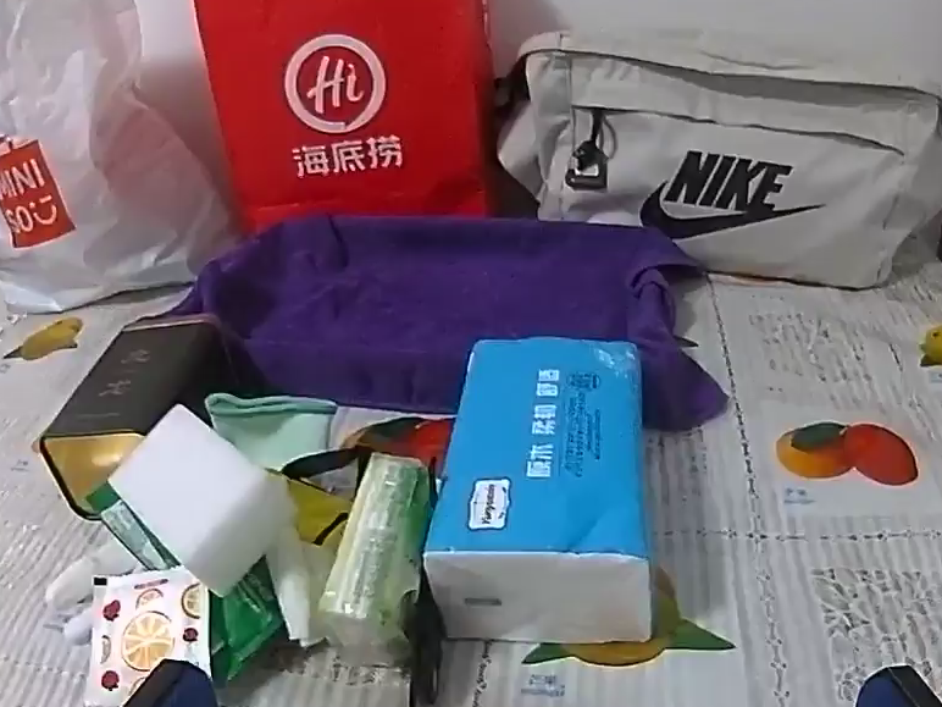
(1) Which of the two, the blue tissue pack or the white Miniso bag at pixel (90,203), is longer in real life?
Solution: the white Miniso bag
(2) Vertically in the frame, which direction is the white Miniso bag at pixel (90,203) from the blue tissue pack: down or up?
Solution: up
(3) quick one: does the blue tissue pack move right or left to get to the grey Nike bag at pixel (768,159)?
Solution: right
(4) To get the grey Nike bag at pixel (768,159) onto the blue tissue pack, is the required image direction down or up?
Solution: down
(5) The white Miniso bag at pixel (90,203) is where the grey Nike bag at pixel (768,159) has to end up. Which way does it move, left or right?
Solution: left
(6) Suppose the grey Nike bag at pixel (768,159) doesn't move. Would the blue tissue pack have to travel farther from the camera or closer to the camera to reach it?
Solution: farther
